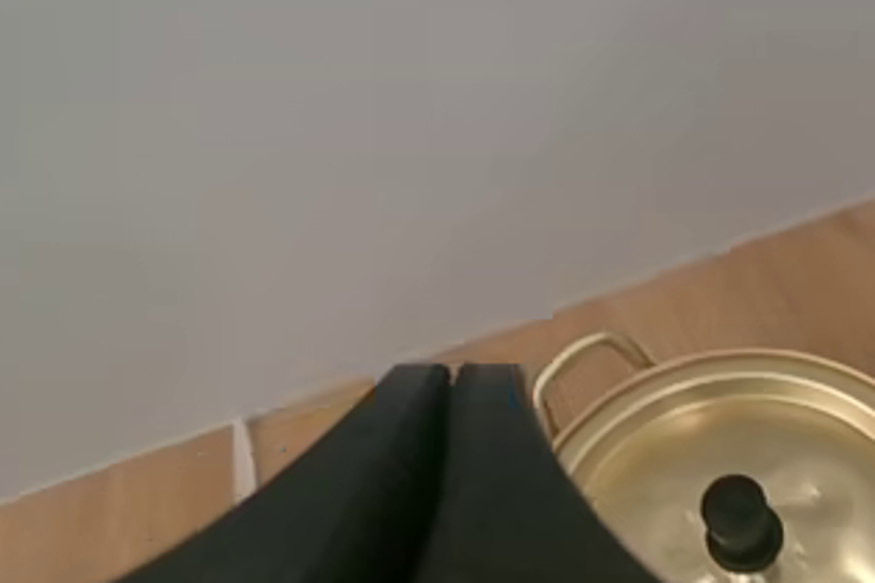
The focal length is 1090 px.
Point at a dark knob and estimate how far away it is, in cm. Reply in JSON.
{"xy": [740, 523], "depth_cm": 36.0}
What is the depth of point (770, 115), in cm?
53.4
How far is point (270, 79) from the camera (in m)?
0.446
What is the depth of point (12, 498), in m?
0.564
